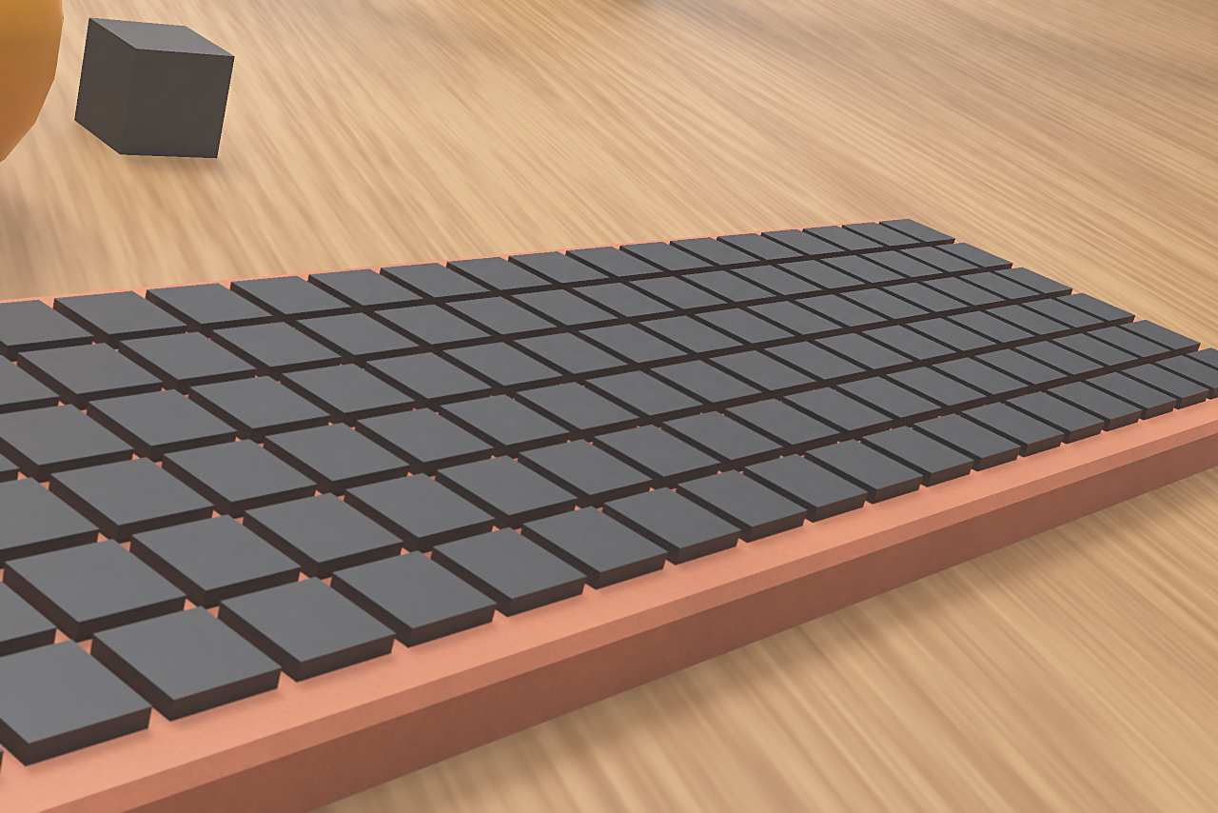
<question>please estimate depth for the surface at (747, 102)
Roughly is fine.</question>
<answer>727 mm</answer>
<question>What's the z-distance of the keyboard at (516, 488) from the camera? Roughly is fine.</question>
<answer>291 mm</answer>
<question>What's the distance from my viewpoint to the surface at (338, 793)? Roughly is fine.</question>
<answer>228 mm</answer>
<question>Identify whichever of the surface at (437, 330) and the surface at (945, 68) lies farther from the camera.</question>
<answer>the surface at (945, 68)</answer>
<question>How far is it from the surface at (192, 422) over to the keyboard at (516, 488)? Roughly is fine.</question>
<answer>51 mm</answer>
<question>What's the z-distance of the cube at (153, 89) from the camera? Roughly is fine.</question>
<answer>459 mm</answer>
